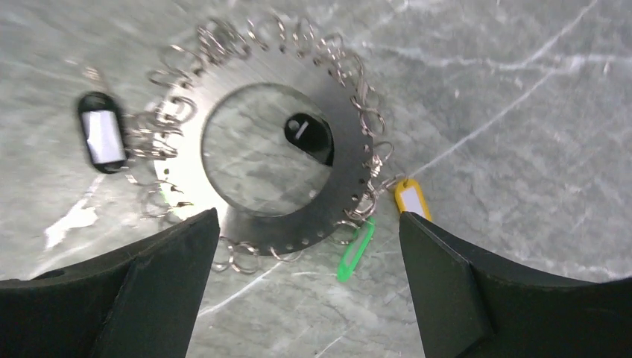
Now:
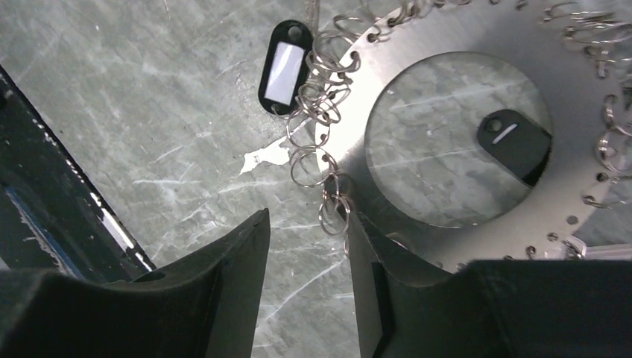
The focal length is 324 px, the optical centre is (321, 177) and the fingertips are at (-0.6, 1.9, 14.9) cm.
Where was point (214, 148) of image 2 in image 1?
[7, 236]
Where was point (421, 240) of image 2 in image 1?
[270, 232]
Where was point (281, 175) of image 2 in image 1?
[93, 234]
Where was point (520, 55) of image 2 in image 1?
[294, 80]
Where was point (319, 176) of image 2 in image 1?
[132, 220]
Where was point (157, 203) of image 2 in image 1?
out of view
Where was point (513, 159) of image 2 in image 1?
[313, 148]
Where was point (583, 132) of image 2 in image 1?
[348, 120]
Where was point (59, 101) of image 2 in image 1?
out of view
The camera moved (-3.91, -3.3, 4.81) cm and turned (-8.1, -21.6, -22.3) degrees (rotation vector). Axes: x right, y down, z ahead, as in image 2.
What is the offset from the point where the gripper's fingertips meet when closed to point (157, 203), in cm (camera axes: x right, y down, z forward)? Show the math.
In image 1: out of view, so can't triangulate
Estimated depth ≈ 21.8 cm
Right of the camera = (x - centre x) · depth / focal length = (157 - 321) · 21.8 / 324 = -11.0 cm
Down from the camera = (y - centre y) · depth / focal length = (203 - 177) · 21.8 / 324 = 1.7 cm
Offset = (right, down, depth) - fingertips = (-11.0, 1.7, 21.8) - (-0.6, 1.9, 14.9) = (-10.4, -0.2, 6.9) cm
Would the fingertips close on that exact spot? no
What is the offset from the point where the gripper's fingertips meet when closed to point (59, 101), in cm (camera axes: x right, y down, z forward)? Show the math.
In image 1: out of view, so can't triangulate
Estimated depth ≈ 21.7 cm
Right of the camera ≈ -17.8 cm
Down from the camera ≈ -5.2 cm
Offset = (right, down, depth) - fingertips = (-17.8, -5.2, 21.7) - (-0.6, 1.9, 14.9) = (-17.2, -7.1, 6.8) cm
Would the fingertips close on that exact spot? no
